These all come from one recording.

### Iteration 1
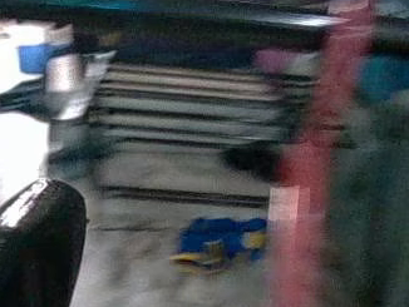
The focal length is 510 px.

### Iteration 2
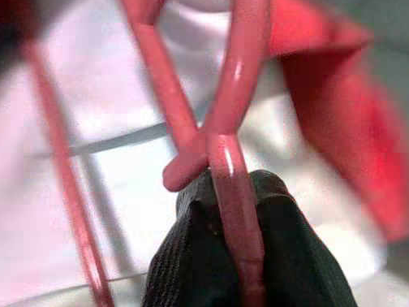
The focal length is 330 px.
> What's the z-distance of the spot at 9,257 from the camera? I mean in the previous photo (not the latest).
about 2.7 in
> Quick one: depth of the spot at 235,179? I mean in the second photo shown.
about 2.5 in
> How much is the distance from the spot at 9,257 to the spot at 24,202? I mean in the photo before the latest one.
about 0.7 in
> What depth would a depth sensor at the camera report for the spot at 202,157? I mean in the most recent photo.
about 2.8 in
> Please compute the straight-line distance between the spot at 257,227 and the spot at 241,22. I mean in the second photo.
about 1.6 in
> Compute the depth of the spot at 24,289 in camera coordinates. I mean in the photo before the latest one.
about 2.8 in
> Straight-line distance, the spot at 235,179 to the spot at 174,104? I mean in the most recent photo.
about 0.9 in
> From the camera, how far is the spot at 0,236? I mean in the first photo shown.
about 2.9 in
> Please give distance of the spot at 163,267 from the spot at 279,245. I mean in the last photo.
about 0.9 in
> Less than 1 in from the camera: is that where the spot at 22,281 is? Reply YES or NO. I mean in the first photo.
NO
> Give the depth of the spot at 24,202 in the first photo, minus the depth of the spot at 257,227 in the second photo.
0.8 in
